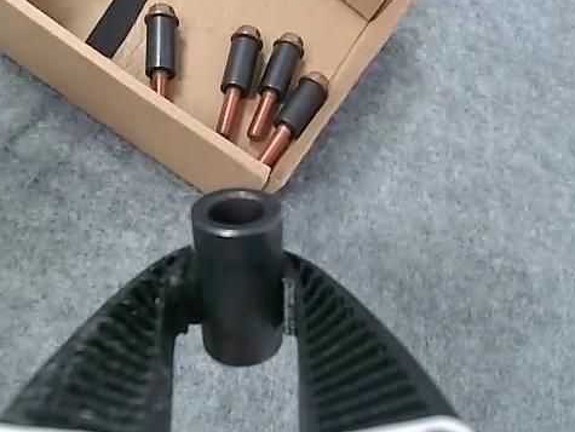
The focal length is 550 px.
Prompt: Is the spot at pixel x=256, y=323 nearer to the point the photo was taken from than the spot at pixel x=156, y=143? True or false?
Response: true

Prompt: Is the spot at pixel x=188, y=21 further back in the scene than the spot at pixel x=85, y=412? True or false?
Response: true

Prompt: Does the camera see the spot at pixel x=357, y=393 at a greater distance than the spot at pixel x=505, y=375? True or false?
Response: false

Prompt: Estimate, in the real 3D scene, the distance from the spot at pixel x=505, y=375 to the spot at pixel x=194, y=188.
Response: 22.9 centimeters

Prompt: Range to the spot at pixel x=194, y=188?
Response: 31.7 centimeters

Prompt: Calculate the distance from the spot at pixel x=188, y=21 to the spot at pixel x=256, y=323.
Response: 26.4 centimeters

